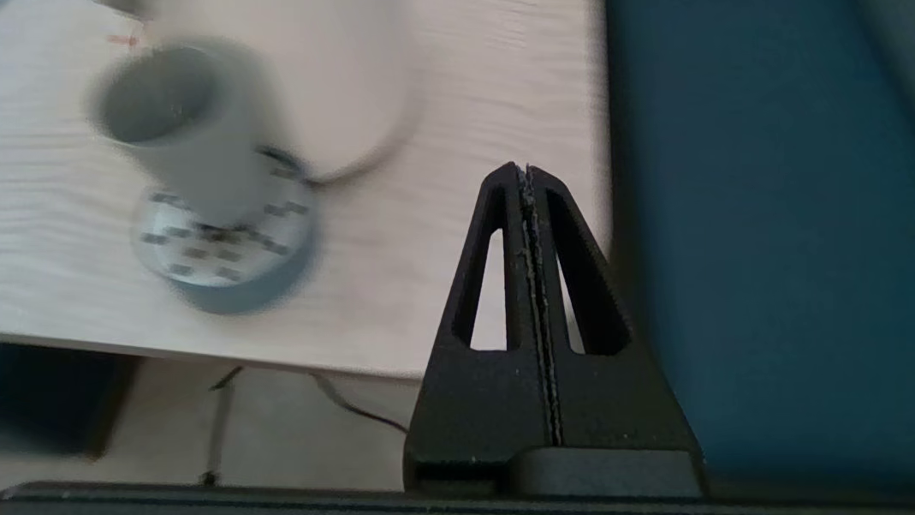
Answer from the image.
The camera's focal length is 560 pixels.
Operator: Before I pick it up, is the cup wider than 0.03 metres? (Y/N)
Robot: Y
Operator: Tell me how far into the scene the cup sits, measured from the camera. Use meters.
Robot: The distance between the lens and the cup is 0.35 metres.
